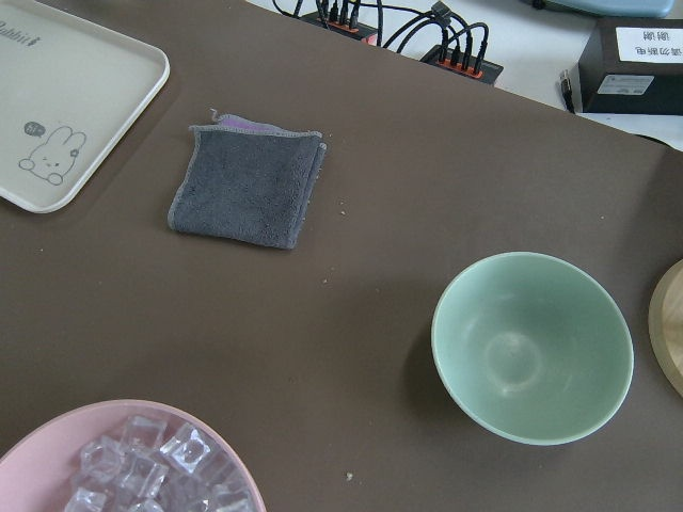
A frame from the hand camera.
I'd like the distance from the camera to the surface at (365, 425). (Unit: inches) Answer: Around 15.2 in.
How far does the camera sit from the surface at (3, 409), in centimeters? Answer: About 41.6 cm.
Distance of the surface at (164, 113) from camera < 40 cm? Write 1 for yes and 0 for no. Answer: 0
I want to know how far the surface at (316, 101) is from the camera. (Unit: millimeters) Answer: I'd say 510 mm.
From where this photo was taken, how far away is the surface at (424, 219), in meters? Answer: Roughly 0.448 m.
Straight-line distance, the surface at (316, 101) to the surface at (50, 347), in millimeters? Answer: Around 341 mm.
